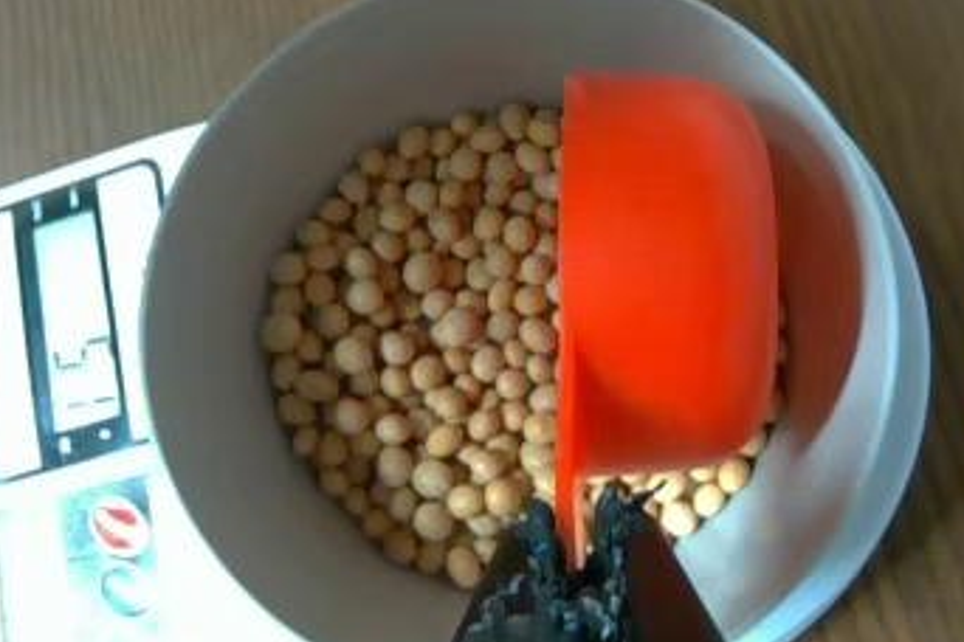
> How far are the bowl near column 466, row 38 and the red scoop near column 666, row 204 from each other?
Approximately 6.6 cm
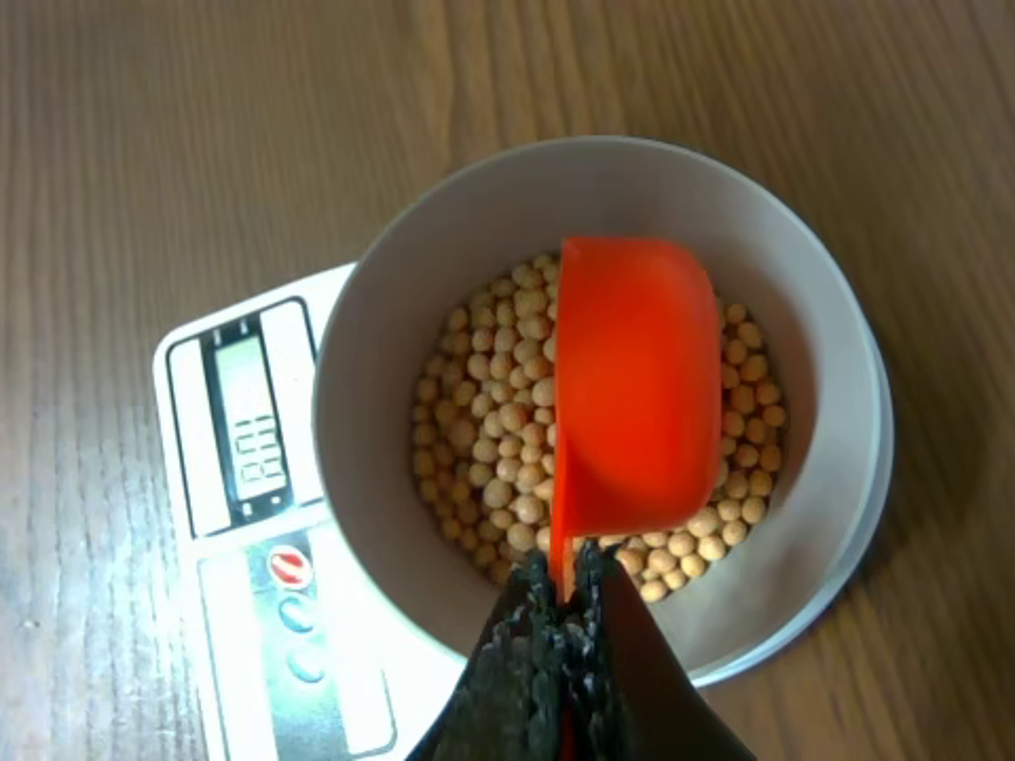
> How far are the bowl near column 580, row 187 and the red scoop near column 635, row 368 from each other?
Approximately 6.5 cm
